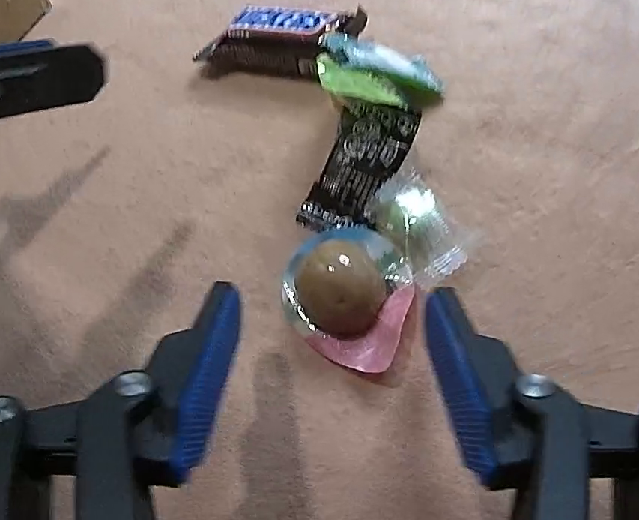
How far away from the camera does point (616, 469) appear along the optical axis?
68mm

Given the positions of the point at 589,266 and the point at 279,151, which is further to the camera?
the point at 279,151

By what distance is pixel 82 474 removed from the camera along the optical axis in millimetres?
58

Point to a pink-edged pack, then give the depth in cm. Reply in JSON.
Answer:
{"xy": [343, 295], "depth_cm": 13.6}

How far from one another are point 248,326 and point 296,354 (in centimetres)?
1.9

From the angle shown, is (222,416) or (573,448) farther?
(222,416)

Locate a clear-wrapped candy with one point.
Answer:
(418,223)

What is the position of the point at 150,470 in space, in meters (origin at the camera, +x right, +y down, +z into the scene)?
(-0.028, 0.037, 0.069)

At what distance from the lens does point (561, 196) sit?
0.483 feet

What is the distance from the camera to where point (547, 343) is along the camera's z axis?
0.425 ft

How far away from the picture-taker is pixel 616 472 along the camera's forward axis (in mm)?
69

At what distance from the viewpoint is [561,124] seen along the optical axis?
15.8 cm

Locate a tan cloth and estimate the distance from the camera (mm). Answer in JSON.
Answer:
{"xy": [624, 171], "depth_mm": 145}

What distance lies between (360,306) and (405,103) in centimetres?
7.1

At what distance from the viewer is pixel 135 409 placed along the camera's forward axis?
74 mm

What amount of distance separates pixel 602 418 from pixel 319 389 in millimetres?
85

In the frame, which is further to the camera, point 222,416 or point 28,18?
point 28,18

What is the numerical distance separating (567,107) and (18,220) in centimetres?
25.4

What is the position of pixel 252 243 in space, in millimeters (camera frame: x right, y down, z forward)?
(-24, -6, 164)

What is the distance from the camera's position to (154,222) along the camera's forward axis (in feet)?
0.58

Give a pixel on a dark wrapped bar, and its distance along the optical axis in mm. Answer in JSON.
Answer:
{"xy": [365, 167], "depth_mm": 152}
